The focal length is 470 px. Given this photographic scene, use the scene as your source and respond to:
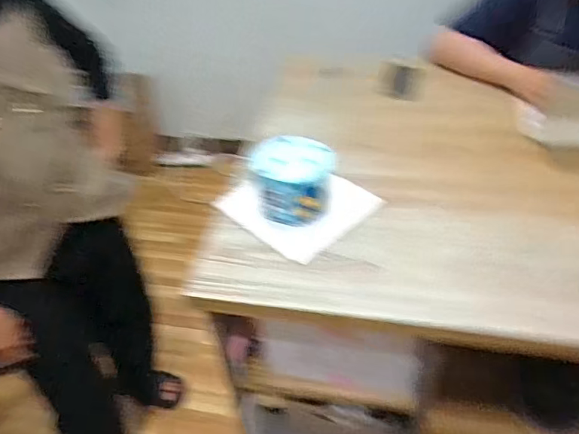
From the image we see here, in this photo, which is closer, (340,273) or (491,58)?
(340,273)

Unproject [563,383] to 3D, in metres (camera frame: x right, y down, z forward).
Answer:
(0.851, 0.518, 1.465)

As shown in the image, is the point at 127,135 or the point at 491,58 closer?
the point at 491,58

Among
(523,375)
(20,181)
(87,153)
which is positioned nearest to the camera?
(20,181)

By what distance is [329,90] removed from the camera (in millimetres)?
1570

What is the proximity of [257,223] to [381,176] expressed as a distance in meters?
0.251

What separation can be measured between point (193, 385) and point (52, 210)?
826 mm

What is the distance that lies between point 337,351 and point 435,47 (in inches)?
35.49

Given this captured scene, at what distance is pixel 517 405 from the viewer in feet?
5.097

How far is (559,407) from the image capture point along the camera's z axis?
1.482m

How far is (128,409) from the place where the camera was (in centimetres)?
131.1

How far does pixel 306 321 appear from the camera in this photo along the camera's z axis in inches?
36.19

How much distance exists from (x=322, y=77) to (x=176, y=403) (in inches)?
45.46

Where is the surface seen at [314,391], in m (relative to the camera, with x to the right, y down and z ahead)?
(0.053, 0.366, 0.987)

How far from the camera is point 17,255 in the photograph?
851 mm

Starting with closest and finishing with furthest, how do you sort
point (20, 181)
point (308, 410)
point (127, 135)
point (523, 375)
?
point (20, 181), point (308, 410), point (523, 375), point (127, 135)

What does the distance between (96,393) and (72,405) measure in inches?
2.46

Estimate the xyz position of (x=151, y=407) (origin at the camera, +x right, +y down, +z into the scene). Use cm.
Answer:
(-41.8, 57.7, 142.0)

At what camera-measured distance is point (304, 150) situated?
0.856m

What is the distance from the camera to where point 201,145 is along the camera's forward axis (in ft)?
7.654

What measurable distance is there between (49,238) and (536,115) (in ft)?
3.379

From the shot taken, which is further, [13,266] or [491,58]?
[491,58]

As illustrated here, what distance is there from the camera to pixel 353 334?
0.908 m
